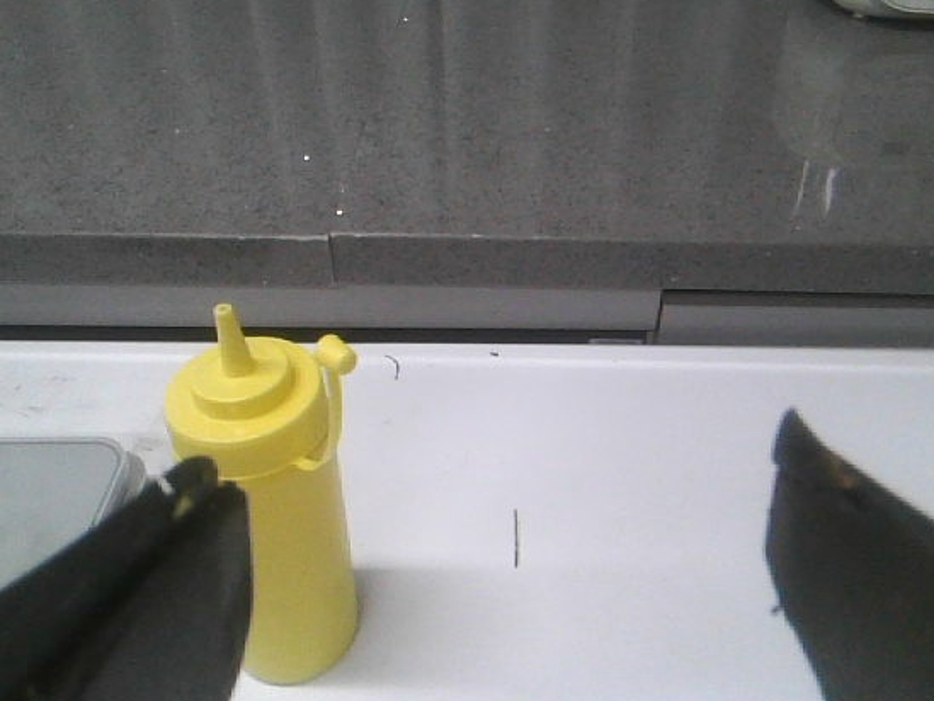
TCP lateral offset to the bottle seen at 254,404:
Left: 9 cm
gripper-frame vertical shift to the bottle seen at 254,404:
Down: 8 cm
